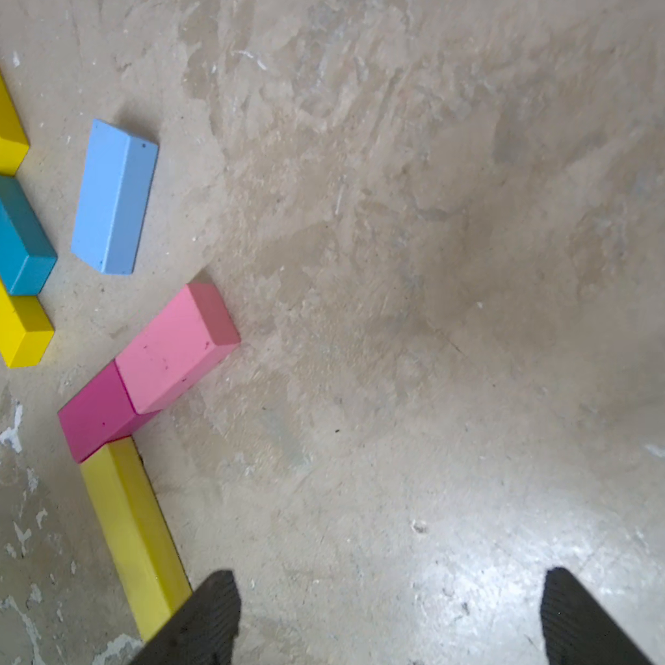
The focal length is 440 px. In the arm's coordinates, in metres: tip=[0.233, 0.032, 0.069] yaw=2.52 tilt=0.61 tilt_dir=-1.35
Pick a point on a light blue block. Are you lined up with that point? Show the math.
Light blue block: at (121, 158)
Where the gripper would land if lowered straight down: (470, 492)
Offset right in the picture ~ -0.153 m
Offset up in the picture ~ 0.119 m
Picture right, in the arm's axes = (cos(yaw), sin(yaw)) = (cos(2.52), sin(2.52)) = (-0.813, 0.582)
Picture up, in the arm's axes = (-sin(yaw), cos(yaw)) = (-0.582, -0.813)
Move = offset right * picture right + offset up * picture up = -0.153 * (-0.813, 0.582) + 0.119 * (-0.582, -0.813) = (0.055, -0.186) m
New position = tip + move = (0.233, 0.032) + (0.055, -0.186) = (0.288, -0.154) m
Length of the move = sqrt(0.055**2 + (-0.186)**2) = 0.194 m
Lined up (within 0.02 m)? 0.194 >= 0.02, so no
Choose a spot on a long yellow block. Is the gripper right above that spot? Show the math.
Long yellow block: at (117, 483)
Where the gripper would land if lowered straight down: (470, 492)
Offset right in the picture ~ -0.171 m
Offset up in the picture ~ -0.021 m, after correcting for the viewing angle (in raw pixels, the point is above the landing spot)
Picture right, in the arm's axes = (cos(yaw), sin(yaw)) = (cos(2.52), sin(2.52)) = (-0.813, 0.582)
Picture up, in the arm's axes = (-sin(yaw), cos(yaw)) = (-0.582, -0.813)
Move = offset right * picture right + offset up * picture up = -0.171 * (-0.813, 0.582) + (-0.021) * (-0.582, -0.813) = (0.151, -0.082) m
New position = tip + move = (0.233, 0.032) + (0.151, -0.082) = (0.384, -0.050) m
Length of the move = sqrt(0.151**2 + (-0.082)**2) = 0.172 m
Lined up (within 0.02 m)? 0.172 >= 0.02, so no
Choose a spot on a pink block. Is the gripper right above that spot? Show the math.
Pink block: at (190, 337)
Where the gripper would land if lowered straight down: (470, 492)
Offset right in the picture ~ -0.114 m
Offset up in the picture ~ 0.046 m
Picture right, in the arm's axes = (cos(yaw), sin(yaw)) = (cos(2.52), sin(2.52)) = (-0.813, 0.582)
Picture up, in the arm's axes = (-sin(yaw), cos(yaw)) = (-0.582, -0.813)
Move = offset right * picture right + offset up * picture up = -0.114 * (-0.813, 0.582) + 0.046 * (-0.582, -0.813) = (0.066, -0.104) m
New position = tip + move = (0.233, 0.032) + (0.066, -0.104) = (0.299, -0.072) m
Length of the move = sqrt(0.066**2 + (-0.104)**2) = 0.123 m
Lined up (within 0.02 m)? 0.123 >= 0.02, so no
